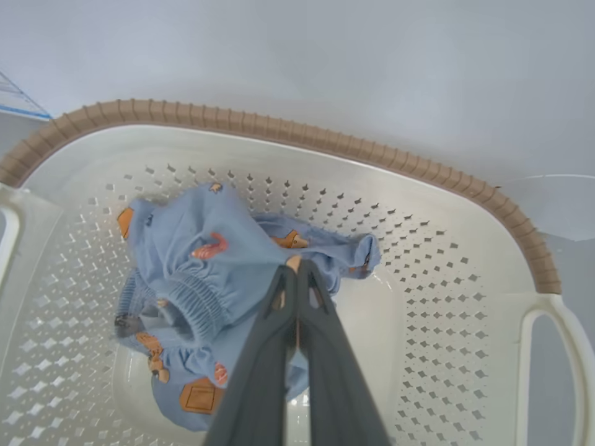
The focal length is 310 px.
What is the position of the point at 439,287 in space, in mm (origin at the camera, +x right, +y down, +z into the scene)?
(103, 47, 219)

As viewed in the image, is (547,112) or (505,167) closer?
(547,112)

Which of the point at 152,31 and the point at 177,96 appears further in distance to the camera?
the point at 177,96

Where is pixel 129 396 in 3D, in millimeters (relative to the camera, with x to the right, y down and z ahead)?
(-124, 128, 227)

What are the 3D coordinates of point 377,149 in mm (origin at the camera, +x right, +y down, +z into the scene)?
(43, -39, 163)

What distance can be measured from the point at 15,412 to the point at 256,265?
136 mm

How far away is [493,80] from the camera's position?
12.1cm

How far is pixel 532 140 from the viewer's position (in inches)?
6.13

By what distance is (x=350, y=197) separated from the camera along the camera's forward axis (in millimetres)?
192

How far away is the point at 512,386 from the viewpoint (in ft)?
0.527

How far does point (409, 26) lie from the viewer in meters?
0.103

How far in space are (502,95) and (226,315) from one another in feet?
0.592

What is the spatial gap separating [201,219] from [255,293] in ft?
0.180

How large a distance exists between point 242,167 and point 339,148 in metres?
0.056

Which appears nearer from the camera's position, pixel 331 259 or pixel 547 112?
pixel 547 112

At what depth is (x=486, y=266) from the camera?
0.585ft

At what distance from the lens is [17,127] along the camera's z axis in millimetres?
255

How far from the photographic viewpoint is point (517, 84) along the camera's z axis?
121 mm

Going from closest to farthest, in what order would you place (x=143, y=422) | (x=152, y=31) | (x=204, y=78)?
(x=152, y=31) → (x=204, y=78) → (x=143, y=422)

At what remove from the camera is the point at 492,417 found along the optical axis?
169 millimetres

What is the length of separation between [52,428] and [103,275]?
8.6 cm

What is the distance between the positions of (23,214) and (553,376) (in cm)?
41.6

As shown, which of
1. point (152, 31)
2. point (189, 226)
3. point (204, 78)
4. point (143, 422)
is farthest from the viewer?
point (143, 422)
